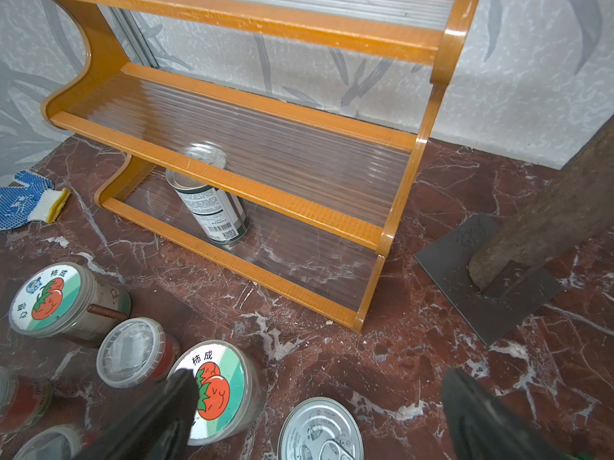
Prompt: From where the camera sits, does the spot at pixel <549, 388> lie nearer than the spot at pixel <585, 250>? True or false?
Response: True

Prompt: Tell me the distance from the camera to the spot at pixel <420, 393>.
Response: 30.4 centimeters

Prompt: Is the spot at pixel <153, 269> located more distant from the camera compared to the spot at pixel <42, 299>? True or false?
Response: True

